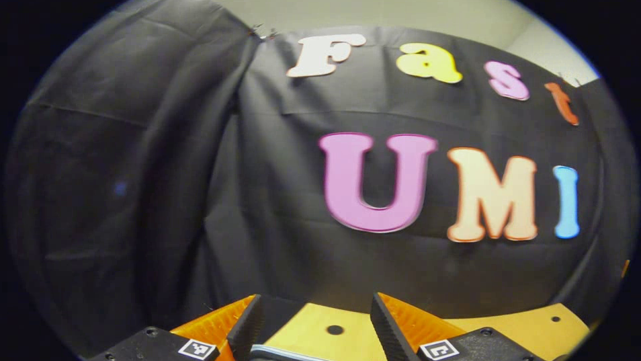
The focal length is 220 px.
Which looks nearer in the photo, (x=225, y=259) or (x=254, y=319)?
(x=254, y=319)

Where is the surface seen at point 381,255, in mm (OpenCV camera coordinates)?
(171, 233, 548)

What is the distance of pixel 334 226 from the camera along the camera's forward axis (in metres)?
0.60

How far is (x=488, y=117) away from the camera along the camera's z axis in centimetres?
50.0

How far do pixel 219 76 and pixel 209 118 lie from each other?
0.693ft

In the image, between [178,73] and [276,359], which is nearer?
[276,359]

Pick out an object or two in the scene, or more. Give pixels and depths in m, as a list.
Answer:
- wooden table (326, 342): 0.405 m
- black cloth wall (158, 194): 0.516 m

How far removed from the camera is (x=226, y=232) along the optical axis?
67.0 centimetres

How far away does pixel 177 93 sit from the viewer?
1.772 ft

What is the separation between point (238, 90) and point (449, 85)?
78.6cm

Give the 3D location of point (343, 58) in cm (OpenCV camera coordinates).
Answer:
(8.2, -50.2, 65.8)

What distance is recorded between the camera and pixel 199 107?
0.63 m

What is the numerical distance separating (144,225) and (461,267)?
3.075ft

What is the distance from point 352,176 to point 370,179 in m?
0.05

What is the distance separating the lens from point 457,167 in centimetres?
50.6

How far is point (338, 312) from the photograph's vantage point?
55.8 centimetres

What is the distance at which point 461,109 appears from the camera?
0.53m

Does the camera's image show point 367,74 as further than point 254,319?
Yes
